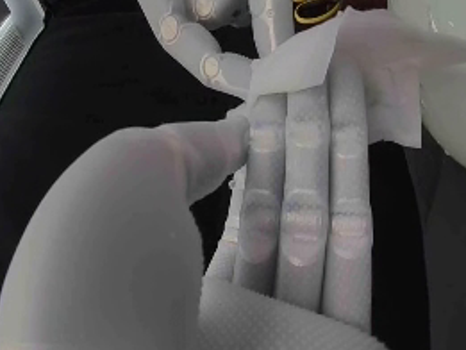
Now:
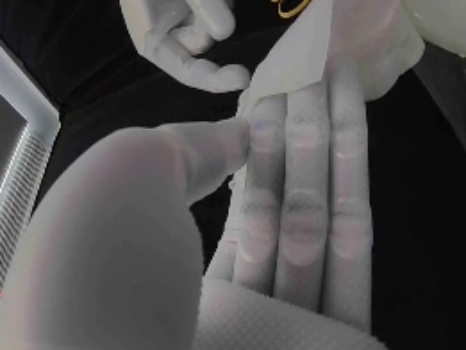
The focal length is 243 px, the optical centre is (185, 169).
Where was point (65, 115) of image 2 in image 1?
[50, 17]
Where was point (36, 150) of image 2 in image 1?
[13, 44]
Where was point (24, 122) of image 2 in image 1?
[7, 12]
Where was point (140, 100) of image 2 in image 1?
[130, 31]
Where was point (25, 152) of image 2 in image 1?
[2, 43]
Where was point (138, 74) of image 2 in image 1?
[135, 4]
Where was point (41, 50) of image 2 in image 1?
out of view
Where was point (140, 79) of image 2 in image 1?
[135, 10]
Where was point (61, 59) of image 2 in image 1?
out of view
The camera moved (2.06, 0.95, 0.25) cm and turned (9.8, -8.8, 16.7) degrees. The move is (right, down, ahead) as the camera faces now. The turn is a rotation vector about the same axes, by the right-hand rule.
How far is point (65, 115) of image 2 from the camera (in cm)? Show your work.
In image 1: (50, 17)
Lens distortion: too large to triangulate
Depth ≈ 156.7 cm
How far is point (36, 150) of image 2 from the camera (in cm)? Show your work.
In image 1: (13, 44)
Lens distortion: too large to triangulate
Depth ≈ 137.7 cm
